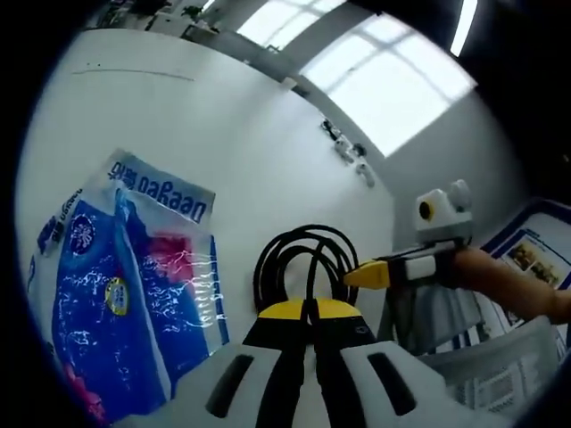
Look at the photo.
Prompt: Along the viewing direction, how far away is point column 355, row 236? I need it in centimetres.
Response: 36.3cm, roughly.

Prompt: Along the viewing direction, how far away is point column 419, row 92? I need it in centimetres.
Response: 152.7cm, roughly.

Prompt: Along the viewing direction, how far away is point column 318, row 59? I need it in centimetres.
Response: 192.2cm, roughly.

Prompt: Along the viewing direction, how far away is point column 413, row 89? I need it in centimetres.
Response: 155.2cm, roughly.

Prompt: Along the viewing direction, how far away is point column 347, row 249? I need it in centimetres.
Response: 30.6cm, roughly.

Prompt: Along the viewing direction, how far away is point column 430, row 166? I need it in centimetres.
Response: 171.8cm, roughly.

